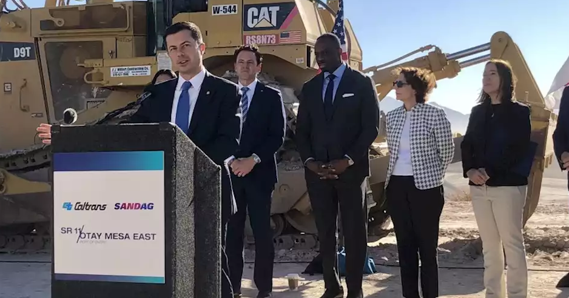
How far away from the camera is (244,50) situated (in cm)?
539

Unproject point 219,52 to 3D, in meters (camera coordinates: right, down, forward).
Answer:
(-0.64, -0.96, 7.48)

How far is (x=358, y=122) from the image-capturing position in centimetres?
510

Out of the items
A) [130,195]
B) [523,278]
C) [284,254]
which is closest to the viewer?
[130,195]

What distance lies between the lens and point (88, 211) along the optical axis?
2540 mm

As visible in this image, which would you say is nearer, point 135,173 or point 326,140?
point 135,173

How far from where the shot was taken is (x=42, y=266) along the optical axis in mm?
7055

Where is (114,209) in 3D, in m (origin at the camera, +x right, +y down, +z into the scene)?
(-0.57, 0.20, 2.52)

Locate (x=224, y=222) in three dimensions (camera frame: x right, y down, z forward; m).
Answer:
(-0.27, 0.33, 3.36)

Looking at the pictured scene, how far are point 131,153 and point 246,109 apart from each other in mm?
2742

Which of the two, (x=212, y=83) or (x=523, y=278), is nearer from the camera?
(x=212, y=83)

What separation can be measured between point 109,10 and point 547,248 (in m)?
5.32

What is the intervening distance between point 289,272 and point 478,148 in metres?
2.40

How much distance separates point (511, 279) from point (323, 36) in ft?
6.57

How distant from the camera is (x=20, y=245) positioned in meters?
8.03

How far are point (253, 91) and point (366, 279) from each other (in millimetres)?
1936

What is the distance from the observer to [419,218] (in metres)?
4.92

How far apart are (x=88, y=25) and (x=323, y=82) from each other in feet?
13.6

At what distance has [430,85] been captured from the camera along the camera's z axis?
202 inches

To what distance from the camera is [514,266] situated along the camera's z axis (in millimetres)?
4636

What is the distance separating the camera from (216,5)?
746cm

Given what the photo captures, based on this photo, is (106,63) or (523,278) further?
(106,63)

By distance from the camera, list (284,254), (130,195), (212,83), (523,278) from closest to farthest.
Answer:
(130,195) < (212,83) < (523,278) < (284,254)
